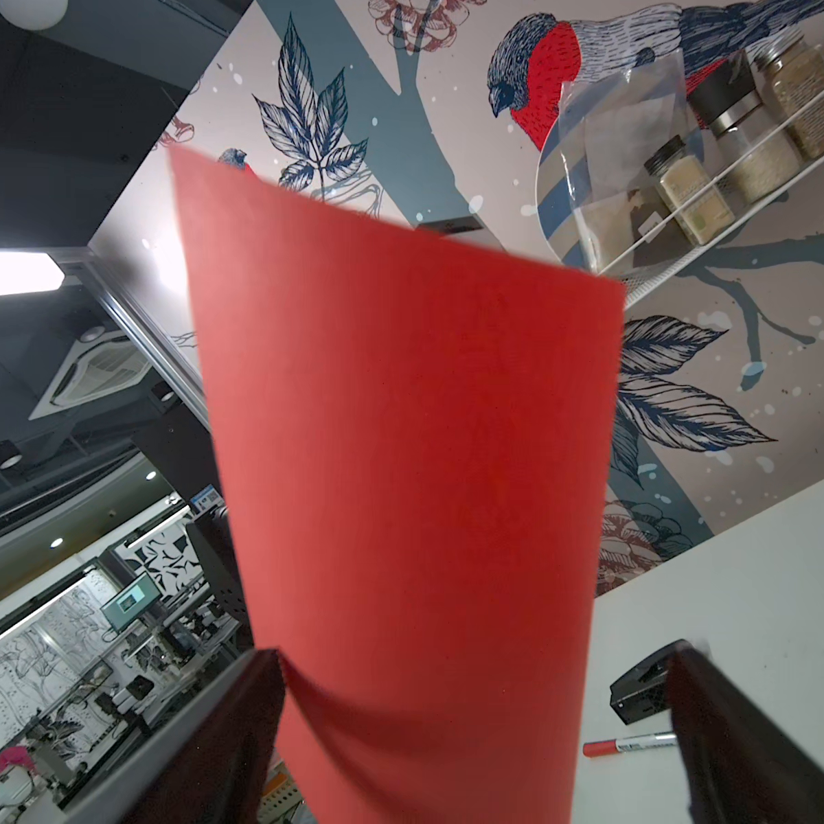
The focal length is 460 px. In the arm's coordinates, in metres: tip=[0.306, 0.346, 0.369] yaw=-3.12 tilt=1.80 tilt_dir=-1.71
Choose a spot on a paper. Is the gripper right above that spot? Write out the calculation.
Paper: at (349, 433)
Going straight down, the gripper lands at: (471, 671)
Gap right in the picture: about 0.014 m (measured parallel to the ground, though from here the point appears left of the landing spot)
Gap up in the picture: about -0.014 m (measured parallel to the ground, though from here the point appears above the landing spot)
Picture right, in the arm's axes = (cos(yaw), sin(yaw)) = (cos(-3.12), sin(-3.12)) = (-1.000, -0.022)
Picture up, in the arm's axes = (-sin(yaw), cos(yaw)) = (0.022, -1.000)
Move = gap right * picture right + gap up * picture up = 0.014 * (-1.000, -0.022) + (-0.014) * (0.022, -1.000) = (-0.014, 0.014) m
Goal = tip + move = (0.306, 0.346) + (-0.014, 0.014) = (0.292, 0.360) m
Distance to move = sqrt((-0.014)^2 + 0.014^2) = 0.01980 m
Lined up (within 0.02 m)? 0.01980 < 0.02, so yes
